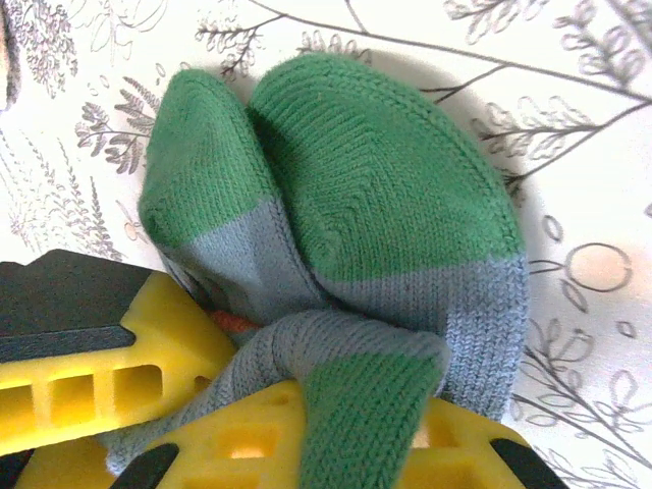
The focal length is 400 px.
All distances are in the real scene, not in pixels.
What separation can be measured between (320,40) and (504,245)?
0.180 ft

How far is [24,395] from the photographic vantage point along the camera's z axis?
3.13 inches

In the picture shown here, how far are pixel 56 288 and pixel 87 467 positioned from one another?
0.051 m

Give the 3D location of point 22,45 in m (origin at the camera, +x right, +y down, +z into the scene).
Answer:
(-0.126, -0.082, 0.163)

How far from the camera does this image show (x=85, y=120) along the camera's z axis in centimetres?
15.4

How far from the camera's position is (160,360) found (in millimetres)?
91

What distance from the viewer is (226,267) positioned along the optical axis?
0.102 meters

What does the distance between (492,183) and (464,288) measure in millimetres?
20

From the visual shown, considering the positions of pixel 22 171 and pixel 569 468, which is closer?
pixel 569 468

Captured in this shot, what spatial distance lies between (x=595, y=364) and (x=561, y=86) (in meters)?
0.049

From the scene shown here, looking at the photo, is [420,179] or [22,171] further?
[22,171]

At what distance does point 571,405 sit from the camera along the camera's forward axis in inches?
3.04

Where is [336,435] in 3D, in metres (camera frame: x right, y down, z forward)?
(0.001, 0.029, 0.061)

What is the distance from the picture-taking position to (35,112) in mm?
179

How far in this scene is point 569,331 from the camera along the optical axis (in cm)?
7.3

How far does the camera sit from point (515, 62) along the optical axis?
0.206 ft

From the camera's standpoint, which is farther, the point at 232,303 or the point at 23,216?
the point at 23,216

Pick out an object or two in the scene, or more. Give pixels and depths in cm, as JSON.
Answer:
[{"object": "bunched blue-grey sock", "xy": [346, 194], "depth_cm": 8.2}]
